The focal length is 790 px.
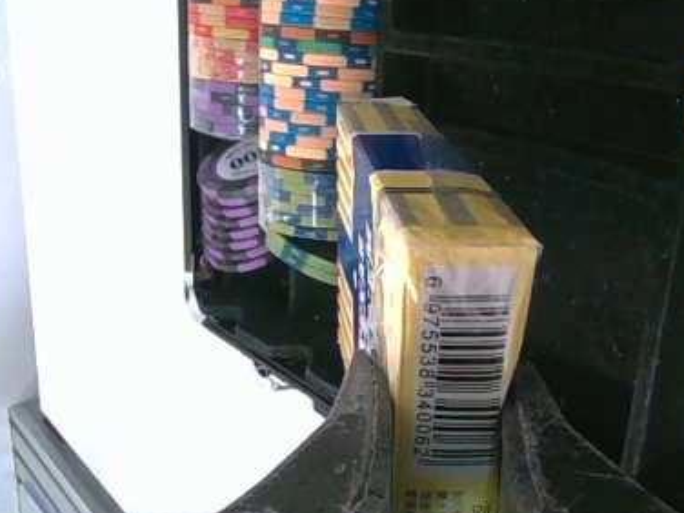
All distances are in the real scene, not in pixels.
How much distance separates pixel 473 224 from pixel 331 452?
3.9 cm

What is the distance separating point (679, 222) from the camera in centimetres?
15.8

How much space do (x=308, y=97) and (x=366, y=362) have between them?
115mm

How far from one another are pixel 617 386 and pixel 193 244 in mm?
181

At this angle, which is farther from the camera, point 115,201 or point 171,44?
point 115,201

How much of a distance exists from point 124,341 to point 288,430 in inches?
6.85

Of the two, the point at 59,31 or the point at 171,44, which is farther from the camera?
the point at 59,31

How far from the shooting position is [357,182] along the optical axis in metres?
0.15

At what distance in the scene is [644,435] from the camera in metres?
0.17

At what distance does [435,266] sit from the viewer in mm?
105

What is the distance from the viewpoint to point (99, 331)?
0.52 m

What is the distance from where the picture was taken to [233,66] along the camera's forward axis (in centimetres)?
26.0

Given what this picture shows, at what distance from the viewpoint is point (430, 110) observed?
0.756ft

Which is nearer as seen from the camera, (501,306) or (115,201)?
(501,306)

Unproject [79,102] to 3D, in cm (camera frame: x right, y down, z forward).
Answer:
(-14.9, -8.9, 48.4)

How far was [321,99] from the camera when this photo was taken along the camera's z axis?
0.23m

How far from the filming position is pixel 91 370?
1.801 feet

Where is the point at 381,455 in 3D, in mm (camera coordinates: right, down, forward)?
(5, 24, 95)

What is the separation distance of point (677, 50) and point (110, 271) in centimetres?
38.9

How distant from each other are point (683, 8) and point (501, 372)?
0.349ft

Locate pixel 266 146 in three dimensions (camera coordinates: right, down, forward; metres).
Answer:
(-0.021, -0.033, 0.241)

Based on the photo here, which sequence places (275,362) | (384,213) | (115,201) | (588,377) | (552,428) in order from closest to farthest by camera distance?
(552,428) → (384,213) → (588,377) → (275,362) → (115,201)

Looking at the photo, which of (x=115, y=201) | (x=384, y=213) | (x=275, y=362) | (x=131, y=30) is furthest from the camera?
(x=115, y=201)
